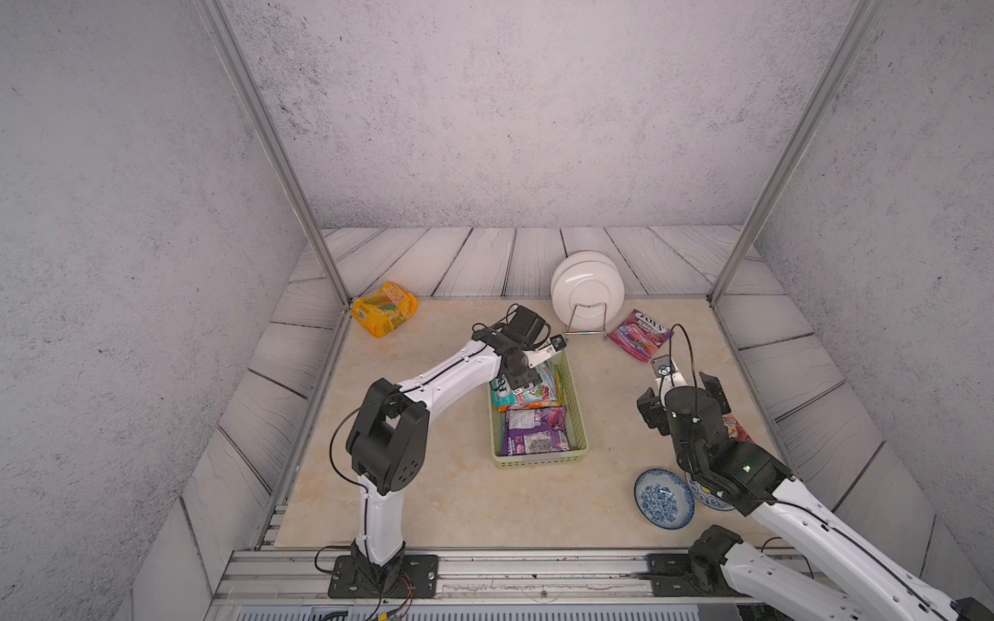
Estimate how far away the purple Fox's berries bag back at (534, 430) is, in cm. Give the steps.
Real size ≈ 10.8 cm
Edge pixels: (533, 407), (536, 454)
Apparent size = sqrt((536 - 533)^2 + (454 - 407)^2) = 47 px
Focal length ≈ 390 px
Depth = focal length * real size / apparent size = 390 * 10.8 / 47 = 89.6 cm
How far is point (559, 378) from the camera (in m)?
1.028
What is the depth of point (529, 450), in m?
0.856
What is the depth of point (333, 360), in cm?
111.1
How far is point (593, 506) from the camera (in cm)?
83.1
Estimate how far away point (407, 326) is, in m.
1.163
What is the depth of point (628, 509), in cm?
82.7
